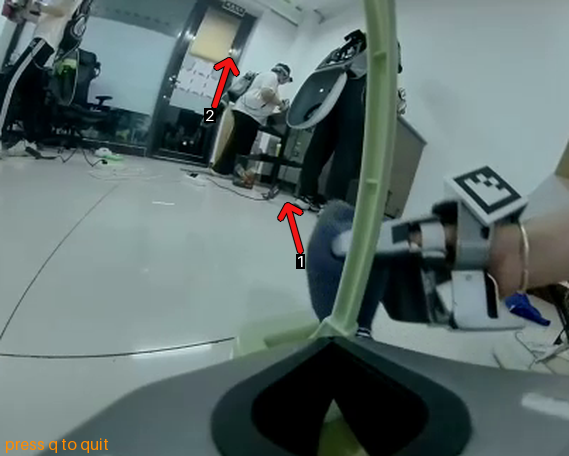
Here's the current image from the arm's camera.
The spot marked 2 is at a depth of 281 cm.
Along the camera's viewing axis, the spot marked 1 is 146 cm out.
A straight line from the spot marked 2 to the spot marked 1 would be 289 cm long.
